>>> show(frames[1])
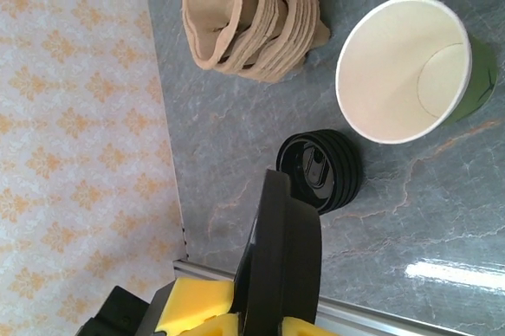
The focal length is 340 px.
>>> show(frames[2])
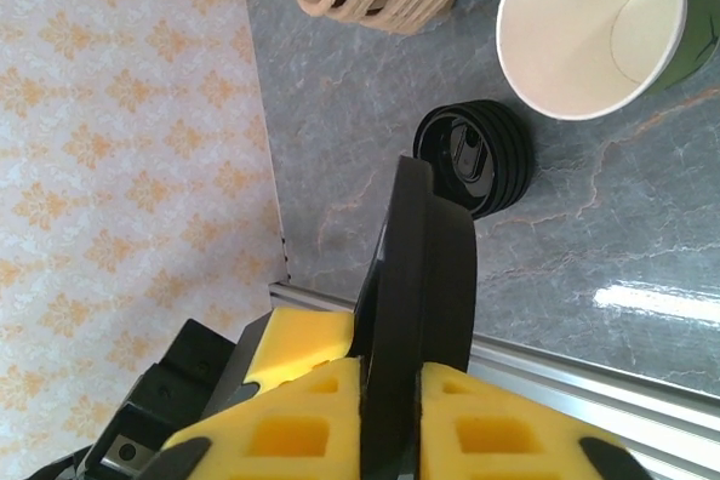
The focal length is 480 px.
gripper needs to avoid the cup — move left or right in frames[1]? Left
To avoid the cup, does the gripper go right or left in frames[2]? Left
